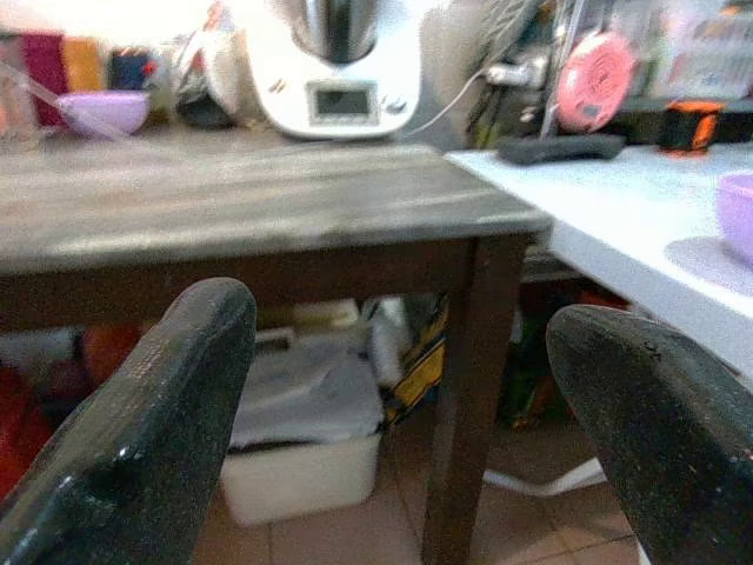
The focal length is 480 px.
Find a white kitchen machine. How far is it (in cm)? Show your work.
Pixel: (335, 64)
Opposite edges: (251, 69), (420, 69)
Span in pixels = 420 - 251 = 169 px
Actual span: about 28.4 cm
Distance from the camera = focal length * actual span / span in pixels = 480 * 28.4 / 169 = 80.7 cm
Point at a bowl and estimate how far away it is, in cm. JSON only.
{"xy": [124, 112], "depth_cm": 79.1}
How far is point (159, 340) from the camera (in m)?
0.073
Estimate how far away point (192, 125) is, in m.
0.907
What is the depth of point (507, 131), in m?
0.963
